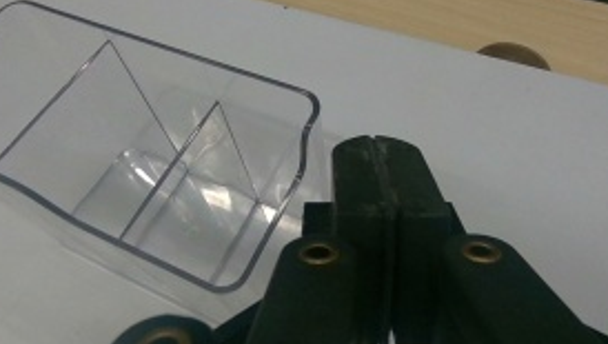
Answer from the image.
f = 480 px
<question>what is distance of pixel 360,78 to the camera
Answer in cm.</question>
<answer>~27.6 cm.</answer>
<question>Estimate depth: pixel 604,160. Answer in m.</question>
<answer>~0.233 m.</answer>
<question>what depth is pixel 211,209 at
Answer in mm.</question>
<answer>~244 mm.</answer>
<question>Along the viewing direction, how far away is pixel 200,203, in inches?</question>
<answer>~9.7 in.</answer>
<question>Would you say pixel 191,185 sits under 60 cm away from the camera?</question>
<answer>Yes.</answer>
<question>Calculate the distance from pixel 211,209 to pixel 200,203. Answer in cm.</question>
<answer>~0.7 cm.</answer>
